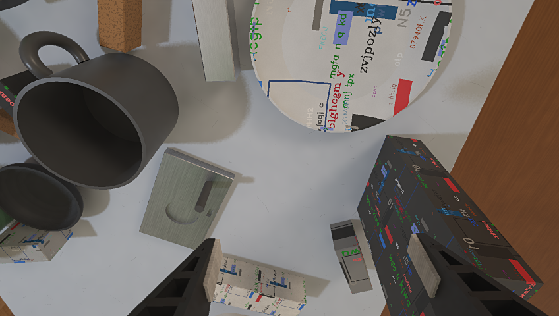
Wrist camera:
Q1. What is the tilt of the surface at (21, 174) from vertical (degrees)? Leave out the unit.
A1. 61

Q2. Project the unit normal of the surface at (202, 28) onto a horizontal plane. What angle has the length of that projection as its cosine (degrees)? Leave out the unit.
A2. 90

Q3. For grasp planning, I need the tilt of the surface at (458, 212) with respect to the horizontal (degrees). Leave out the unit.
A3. 90

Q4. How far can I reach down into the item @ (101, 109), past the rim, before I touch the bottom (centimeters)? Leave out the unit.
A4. 7.6

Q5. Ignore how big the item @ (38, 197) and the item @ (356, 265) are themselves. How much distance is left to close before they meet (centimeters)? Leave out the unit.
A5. 28.7

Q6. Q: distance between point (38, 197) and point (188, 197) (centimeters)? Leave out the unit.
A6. 18.1

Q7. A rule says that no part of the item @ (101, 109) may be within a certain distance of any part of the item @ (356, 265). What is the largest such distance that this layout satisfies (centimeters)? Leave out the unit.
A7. 21.5

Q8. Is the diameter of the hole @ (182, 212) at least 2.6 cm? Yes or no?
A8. yes

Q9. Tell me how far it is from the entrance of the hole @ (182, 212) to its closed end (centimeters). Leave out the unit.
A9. 0.3

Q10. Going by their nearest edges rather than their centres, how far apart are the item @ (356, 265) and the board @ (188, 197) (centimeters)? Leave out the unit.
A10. 13.4

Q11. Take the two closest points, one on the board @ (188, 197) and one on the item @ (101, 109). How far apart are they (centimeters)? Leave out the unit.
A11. 1.1

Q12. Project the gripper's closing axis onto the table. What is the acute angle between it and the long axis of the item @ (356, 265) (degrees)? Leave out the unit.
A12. 72

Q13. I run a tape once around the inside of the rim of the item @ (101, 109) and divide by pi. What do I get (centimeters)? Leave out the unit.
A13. 8.7

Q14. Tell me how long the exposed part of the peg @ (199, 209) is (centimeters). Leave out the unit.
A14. 4.1

